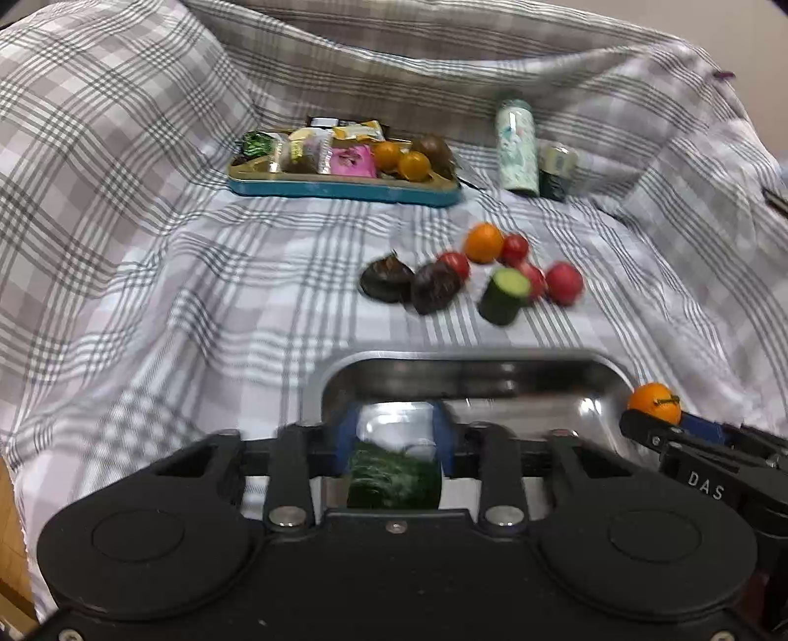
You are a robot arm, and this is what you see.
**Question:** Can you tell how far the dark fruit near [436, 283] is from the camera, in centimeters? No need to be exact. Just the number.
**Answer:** 29

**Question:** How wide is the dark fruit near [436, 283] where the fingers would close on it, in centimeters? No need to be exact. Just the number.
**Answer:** 4

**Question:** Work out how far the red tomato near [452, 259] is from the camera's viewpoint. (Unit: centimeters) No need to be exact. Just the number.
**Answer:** 32

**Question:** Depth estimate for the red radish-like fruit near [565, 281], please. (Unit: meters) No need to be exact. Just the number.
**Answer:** 0.32

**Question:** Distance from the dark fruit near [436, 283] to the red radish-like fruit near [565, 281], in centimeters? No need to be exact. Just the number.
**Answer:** 13

